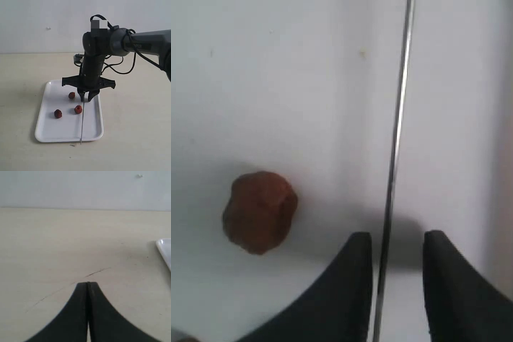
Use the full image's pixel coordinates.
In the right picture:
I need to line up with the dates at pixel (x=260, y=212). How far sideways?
44 mm to the left.
